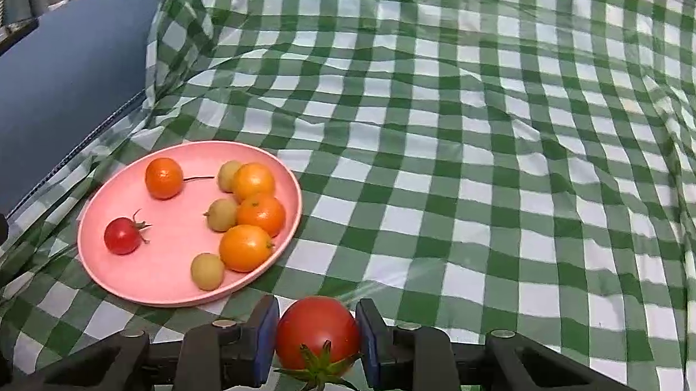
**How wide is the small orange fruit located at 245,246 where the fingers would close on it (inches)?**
Somewhere near 1.5 in.

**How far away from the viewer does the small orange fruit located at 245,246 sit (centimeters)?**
Close to 30.4 cm.

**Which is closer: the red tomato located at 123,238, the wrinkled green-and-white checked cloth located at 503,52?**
The red tomato is nearer.

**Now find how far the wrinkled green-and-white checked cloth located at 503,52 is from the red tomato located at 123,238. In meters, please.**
That's roughly 0.548 m.

